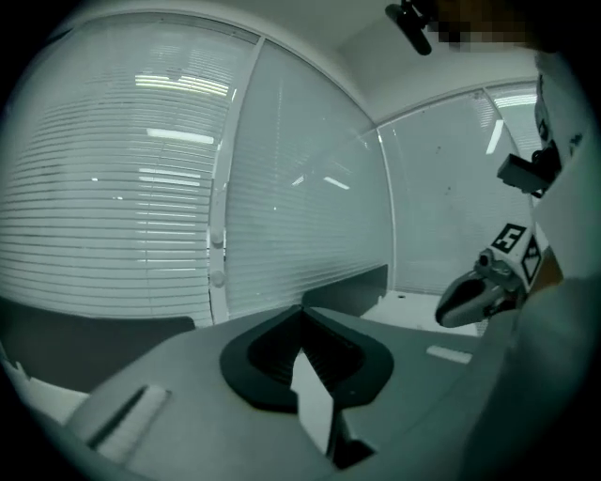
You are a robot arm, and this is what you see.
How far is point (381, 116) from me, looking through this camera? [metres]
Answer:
0.955 meters.
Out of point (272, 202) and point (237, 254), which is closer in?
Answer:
Point (237, 254).
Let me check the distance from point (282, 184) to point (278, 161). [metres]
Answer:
0.085 meters.
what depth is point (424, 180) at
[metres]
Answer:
0.828 meters.
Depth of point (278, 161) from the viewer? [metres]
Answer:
0.434 meters.
